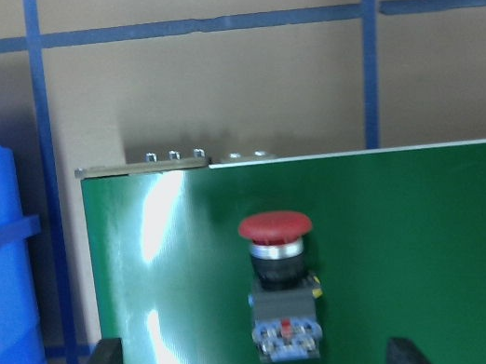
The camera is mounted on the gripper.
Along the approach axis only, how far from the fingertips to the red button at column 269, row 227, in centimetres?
Estimated 8.7 cm.
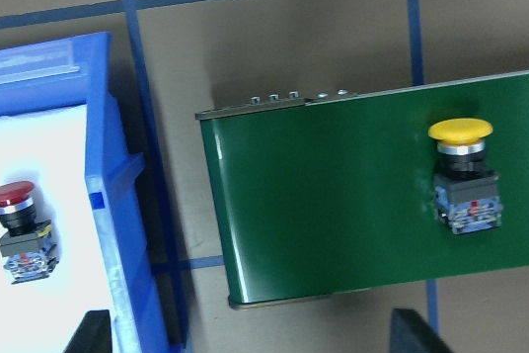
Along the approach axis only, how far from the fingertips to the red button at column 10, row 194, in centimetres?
Estimated 19.6 cm.
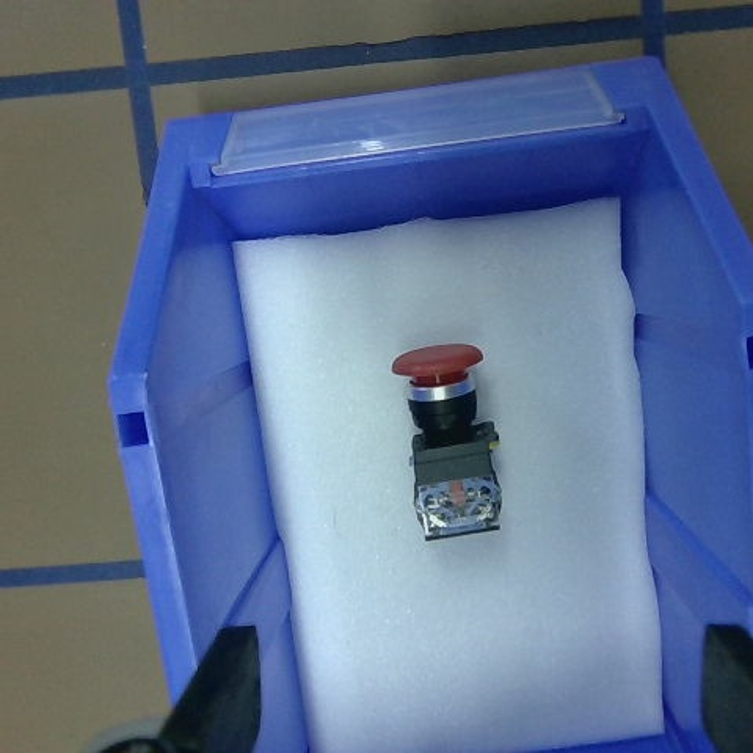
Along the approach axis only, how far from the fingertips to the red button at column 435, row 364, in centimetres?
Estimated 13.7 cm.
